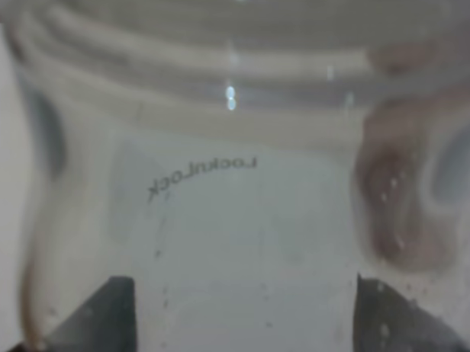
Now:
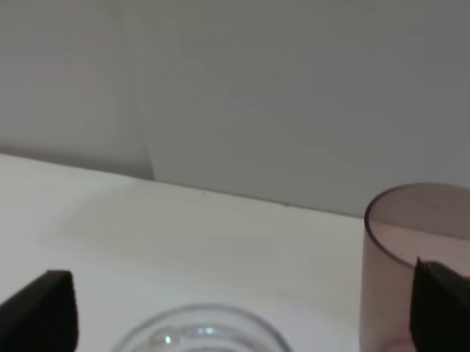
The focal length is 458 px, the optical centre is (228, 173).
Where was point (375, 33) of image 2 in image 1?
out of view
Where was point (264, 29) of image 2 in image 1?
out of view
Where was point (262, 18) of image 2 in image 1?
out of view
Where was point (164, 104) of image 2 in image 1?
out of view
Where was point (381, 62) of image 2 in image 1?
out of view
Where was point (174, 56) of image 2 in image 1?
out of view
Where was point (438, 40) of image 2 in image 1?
out of view
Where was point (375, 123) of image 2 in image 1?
out of view
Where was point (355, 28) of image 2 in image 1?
out of view
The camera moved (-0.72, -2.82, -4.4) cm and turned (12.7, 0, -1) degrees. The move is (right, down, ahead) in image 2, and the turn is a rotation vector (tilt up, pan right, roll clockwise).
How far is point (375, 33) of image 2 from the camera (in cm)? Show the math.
In image 1: out of view, so can't triangulate
Depth ~ 34.1 cm
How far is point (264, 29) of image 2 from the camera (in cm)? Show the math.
In image 1: out of view, so can't triangulate
Depth ~ 37.8 cm
